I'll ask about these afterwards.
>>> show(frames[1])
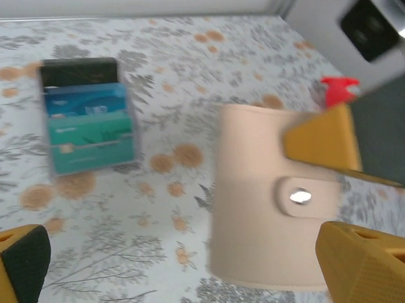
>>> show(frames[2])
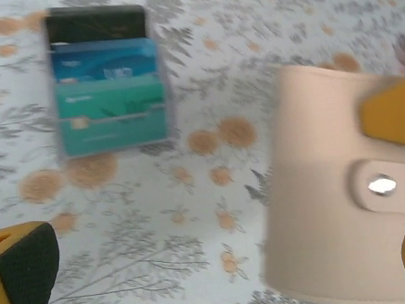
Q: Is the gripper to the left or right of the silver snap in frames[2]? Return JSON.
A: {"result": "left"}
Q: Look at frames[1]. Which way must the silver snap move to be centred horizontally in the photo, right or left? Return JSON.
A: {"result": "left"}
